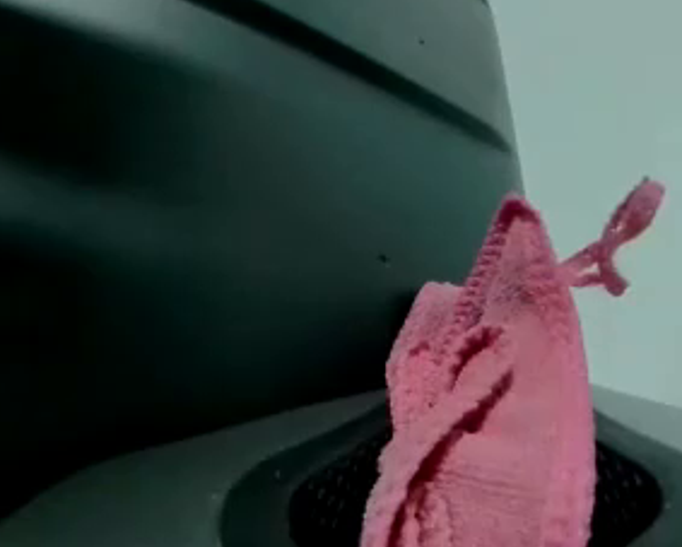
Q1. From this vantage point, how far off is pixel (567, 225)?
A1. I'd say 0.227 metres.

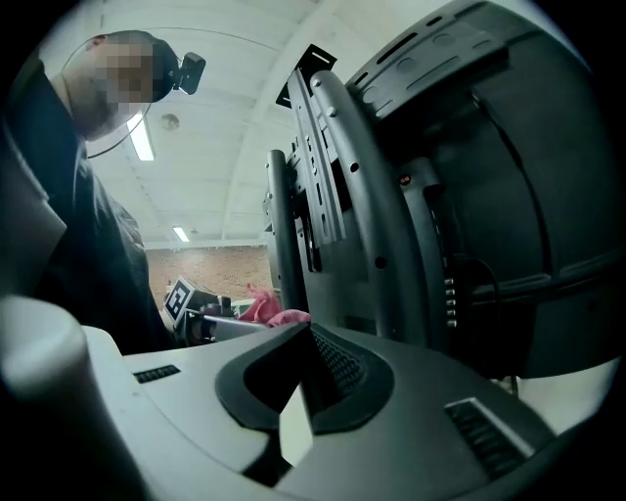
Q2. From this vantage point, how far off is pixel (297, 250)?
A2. I'd say 0.284 metres.

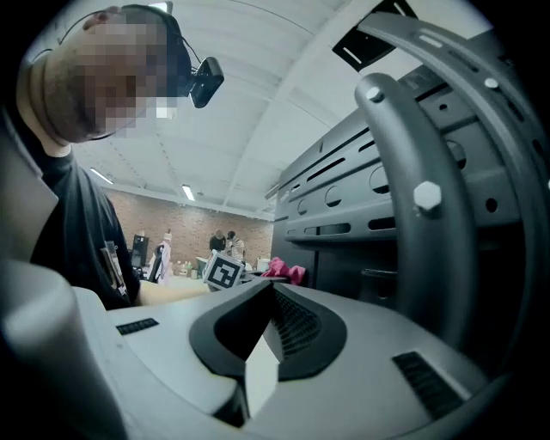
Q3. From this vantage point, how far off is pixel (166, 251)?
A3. I'd say 1.394 metres.

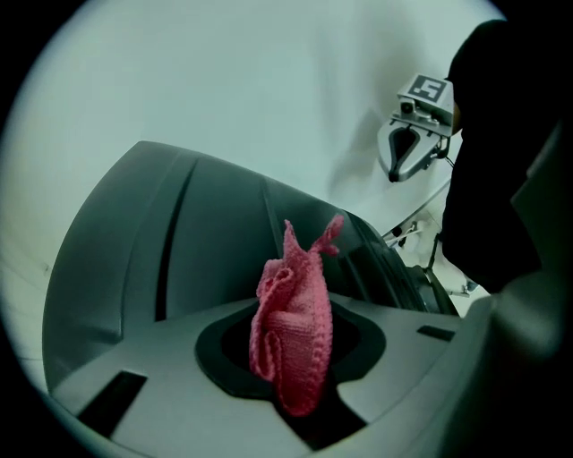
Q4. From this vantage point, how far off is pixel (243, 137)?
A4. I'd say 0.238 metres.

